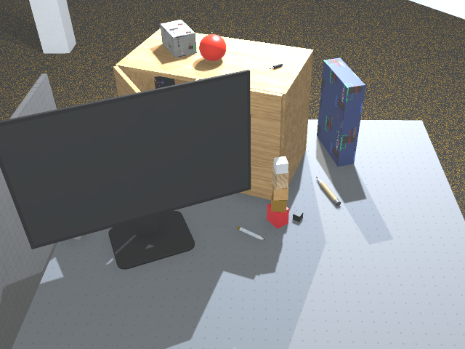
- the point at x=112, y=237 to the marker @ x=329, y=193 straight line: 0.66 m
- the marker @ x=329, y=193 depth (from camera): 1.60 m
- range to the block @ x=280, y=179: 1.41 m
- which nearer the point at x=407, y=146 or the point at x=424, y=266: The point at x=424, y=266
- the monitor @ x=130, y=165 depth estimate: 1.31 m
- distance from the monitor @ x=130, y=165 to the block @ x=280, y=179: 0.40 m
